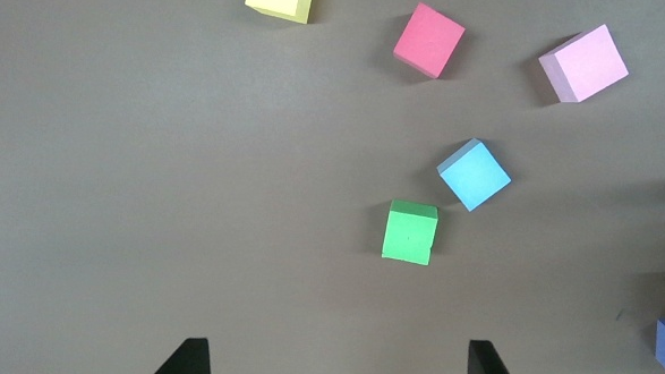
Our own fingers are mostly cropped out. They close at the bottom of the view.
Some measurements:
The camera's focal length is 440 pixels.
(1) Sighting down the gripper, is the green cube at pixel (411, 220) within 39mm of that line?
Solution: no
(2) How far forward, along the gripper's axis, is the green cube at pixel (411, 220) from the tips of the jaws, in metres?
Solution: 0.375m
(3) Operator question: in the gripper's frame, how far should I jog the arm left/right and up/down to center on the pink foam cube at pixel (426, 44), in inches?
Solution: right: 3.1in, up: 8.1in
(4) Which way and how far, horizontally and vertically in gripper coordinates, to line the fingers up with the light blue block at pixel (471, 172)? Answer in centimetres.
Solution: right: 13.4cm, up: 6.3cm
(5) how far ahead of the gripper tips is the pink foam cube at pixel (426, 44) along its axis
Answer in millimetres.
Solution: 347mm
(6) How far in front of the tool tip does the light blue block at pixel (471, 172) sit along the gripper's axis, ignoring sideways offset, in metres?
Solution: 0.361m
